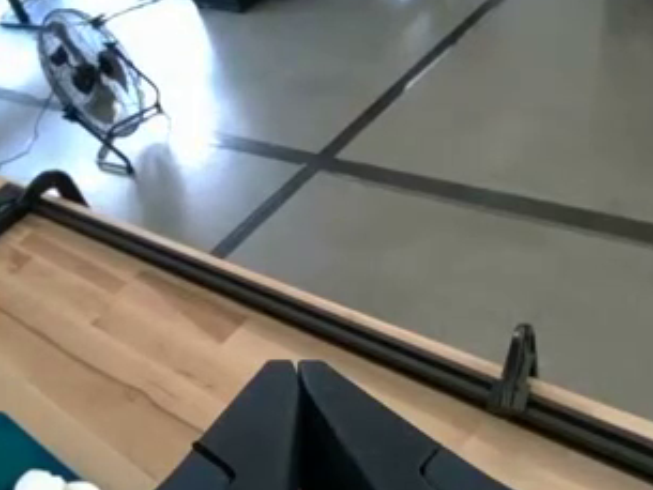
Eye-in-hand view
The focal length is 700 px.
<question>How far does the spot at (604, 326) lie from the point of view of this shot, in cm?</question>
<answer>It's roughly 162.8 cm from the lens.</answer>
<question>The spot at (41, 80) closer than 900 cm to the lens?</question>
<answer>Yes</answer>
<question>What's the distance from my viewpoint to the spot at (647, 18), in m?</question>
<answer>2.586 m, roughly.</answer>
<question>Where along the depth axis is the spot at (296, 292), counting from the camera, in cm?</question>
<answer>The depth is 66.1 cm.</answer>
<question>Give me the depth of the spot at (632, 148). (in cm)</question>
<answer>Approximately 207.6 cm.</answer>
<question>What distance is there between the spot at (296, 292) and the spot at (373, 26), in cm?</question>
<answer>266.7 cm or so.</answer>
